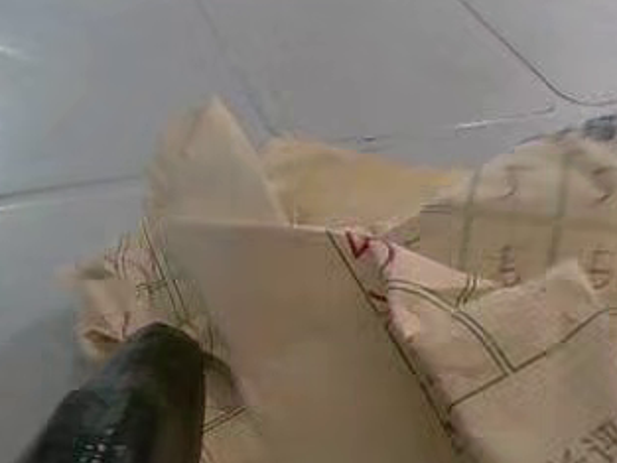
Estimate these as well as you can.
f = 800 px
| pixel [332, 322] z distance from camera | 3.4 inches |
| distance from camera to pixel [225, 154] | 4.2 inches |
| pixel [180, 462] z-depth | 3.3 inches |
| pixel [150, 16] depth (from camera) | 9.1 inches |
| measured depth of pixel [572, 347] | 2.8 inches |
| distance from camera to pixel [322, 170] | 5.3 inches |
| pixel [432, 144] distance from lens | 8.4 inches |
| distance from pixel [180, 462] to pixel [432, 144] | 5.8 inches |
